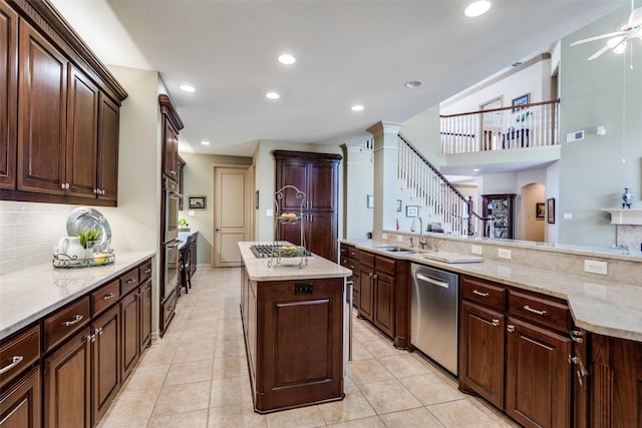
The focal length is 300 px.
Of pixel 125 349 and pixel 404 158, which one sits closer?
pixel 125 349

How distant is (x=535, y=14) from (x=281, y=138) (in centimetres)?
410

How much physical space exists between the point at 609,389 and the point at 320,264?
1.70 meters

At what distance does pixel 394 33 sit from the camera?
2254 mm

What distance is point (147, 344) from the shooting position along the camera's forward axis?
2875 millimetres

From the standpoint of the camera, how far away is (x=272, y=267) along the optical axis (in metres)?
2.21

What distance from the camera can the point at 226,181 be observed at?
23.5 feet

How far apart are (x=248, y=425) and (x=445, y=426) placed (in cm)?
121

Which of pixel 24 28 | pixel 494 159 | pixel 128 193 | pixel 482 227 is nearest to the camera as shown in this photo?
pixel 24 28

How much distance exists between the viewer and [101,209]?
285 cm

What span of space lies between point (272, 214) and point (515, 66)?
8.66m

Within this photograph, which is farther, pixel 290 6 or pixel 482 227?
pixel 482 227

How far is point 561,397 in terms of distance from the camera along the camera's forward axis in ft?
4.98

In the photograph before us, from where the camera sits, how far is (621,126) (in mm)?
6059

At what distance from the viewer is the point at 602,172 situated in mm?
6203

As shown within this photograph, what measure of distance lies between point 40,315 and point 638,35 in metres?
5.53

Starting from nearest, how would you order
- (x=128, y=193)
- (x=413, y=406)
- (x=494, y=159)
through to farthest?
(x=413, y=406) → (x=128, y=193) → (x=494, y=159)

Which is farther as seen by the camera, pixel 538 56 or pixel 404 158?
pixel 538 56

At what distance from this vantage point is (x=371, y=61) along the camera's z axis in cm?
269

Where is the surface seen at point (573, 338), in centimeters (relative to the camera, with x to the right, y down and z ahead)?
(118, 58, 142)

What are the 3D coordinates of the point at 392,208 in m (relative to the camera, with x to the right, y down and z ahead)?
(1.08, -0.08, 4.58)

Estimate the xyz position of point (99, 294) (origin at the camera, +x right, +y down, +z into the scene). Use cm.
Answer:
(-126, 46, 173)

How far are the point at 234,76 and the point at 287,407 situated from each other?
9.50ft
